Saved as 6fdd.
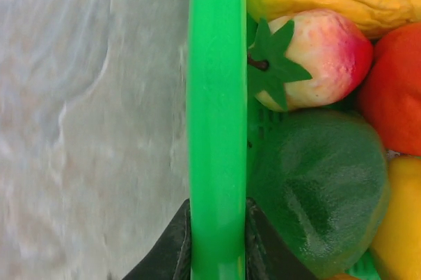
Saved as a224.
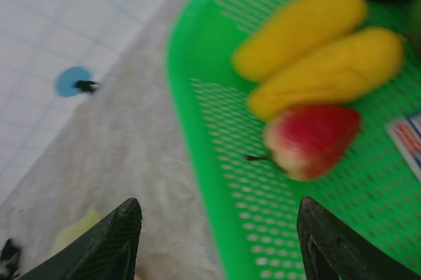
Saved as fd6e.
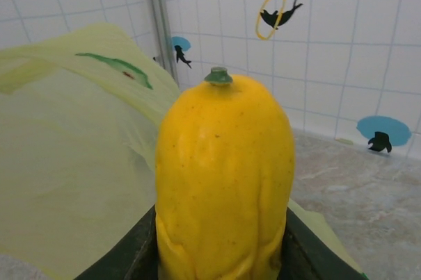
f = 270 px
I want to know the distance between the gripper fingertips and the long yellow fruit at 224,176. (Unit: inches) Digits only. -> 1.5
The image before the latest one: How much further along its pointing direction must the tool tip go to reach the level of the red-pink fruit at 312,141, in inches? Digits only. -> 3.7
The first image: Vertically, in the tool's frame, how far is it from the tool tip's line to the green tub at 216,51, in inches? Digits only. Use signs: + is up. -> 2.2
